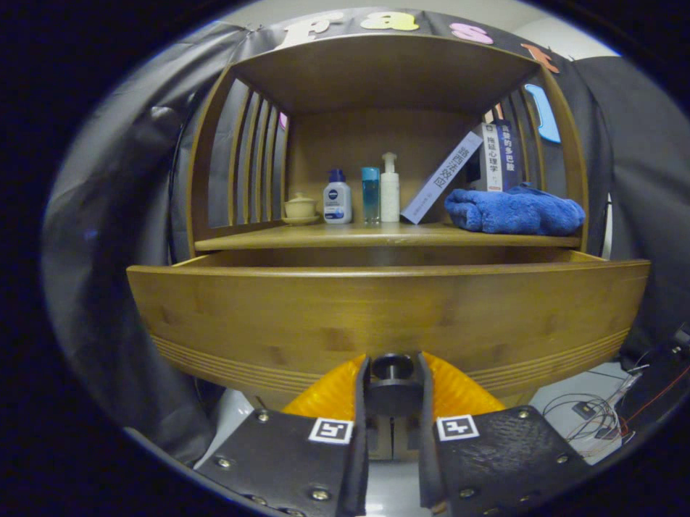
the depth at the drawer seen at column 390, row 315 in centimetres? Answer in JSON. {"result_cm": 13.8}
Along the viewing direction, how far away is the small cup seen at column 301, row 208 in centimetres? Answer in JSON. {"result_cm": 52.7}
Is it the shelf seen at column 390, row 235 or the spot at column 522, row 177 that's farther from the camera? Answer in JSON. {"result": "spot at column 522, row 177"}
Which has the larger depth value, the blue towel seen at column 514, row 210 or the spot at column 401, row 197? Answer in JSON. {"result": "spot at column 401, row 197"}
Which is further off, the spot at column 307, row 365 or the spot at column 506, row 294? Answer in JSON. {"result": "spot at column 307, row 365"}
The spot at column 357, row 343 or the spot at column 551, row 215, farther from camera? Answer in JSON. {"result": "spot at column 551, row 215"}
